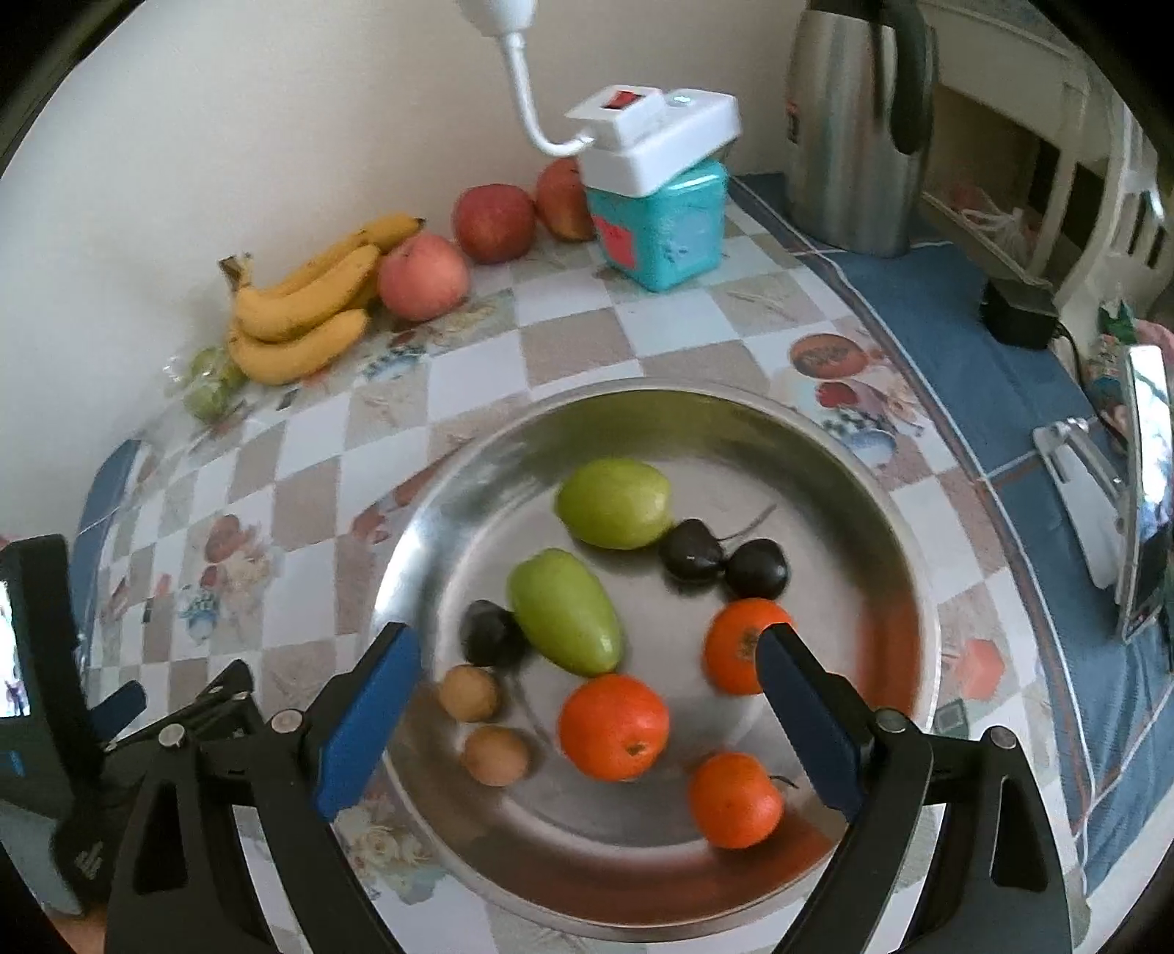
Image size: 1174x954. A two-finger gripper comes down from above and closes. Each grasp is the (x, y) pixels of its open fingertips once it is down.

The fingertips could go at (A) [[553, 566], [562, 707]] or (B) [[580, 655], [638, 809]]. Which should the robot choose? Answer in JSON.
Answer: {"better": "B", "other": "finger_hits_object"}

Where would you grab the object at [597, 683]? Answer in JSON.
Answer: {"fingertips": [[609, 654], [624, 804]]}

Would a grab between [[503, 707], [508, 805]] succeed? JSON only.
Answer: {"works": true}

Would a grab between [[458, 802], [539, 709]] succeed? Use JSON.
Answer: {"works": false, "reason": "blocked"}

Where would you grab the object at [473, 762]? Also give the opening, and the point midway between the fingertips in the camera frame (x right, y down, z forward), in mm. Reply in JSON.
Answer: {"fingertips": [[492, 702], [513, 809]], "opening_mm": 47, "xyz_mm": [-34, 103, 163]}

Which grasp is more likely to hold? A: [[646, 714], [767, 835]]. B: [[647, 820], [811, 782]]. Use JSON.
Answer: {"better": "B", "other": "blocked"}

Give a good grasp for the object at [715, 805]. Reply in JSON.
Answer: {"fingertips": [[668, 833], [784, 754]]}

